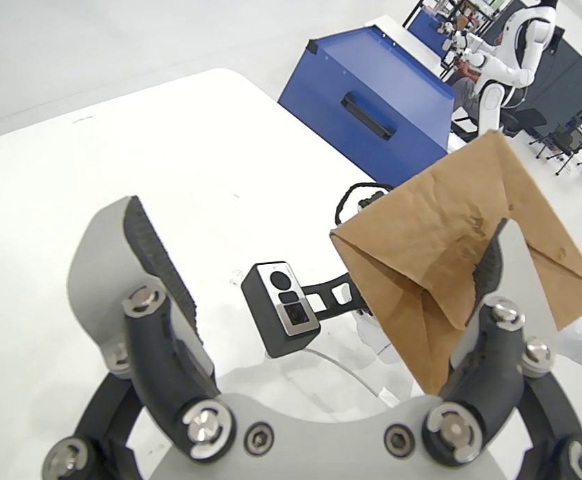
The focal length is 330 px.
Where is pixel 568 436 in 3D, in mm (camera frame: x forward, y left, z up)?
(65, -59, -43)

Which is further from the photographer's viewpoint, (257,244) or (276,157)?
(276,157)

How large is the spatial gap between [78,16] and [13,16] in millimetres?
294

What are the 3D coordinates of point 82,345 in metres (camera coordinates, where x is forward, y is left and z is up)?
(0.319, 0.188, -0.095)

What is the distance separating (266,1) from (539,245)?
3.635 meters

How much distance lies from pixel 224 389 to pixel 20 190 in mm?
303

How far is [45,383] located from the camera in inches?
11.52

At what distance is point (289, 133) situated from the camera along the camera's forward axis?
0.663m

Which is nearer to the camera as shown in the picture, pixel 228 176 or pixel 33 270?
pixel 33 270

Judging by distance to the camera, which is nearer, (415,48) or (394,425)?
(394,425)

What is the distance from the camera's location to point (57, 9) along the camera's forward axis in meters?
1.570

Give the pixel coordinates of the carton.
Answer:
(450, 225)

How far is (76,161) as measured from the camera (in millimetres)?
417

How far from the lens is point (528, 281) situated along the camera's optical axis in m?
0.092

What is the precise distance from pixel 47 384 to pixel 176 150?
329mm

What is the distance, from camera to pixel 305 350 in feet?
1.366

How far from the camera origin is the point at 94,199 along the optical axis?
1.317 feet

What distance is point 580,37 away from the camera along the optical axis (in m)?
4.657
